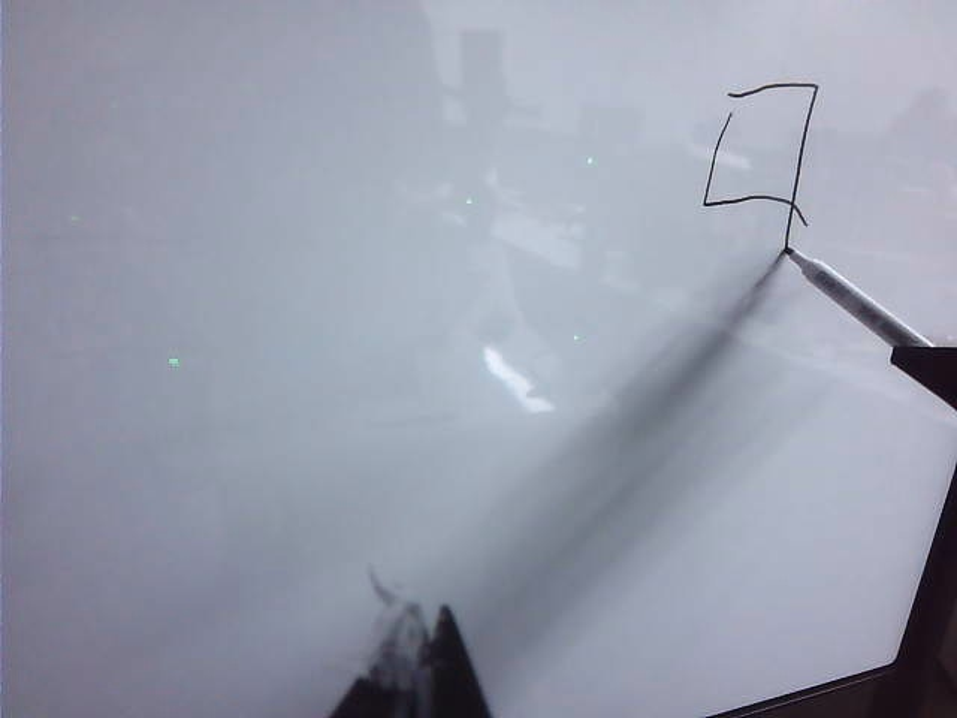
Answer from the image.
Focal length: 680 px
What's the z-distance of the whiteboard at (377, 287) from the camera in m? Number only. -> 0.358
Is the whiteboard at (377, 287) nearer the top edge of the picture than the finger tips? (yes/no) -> yes
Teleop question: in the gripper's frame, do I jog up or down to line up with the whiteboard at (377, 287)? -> down
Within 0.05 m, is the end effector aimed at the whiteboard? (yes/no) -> no
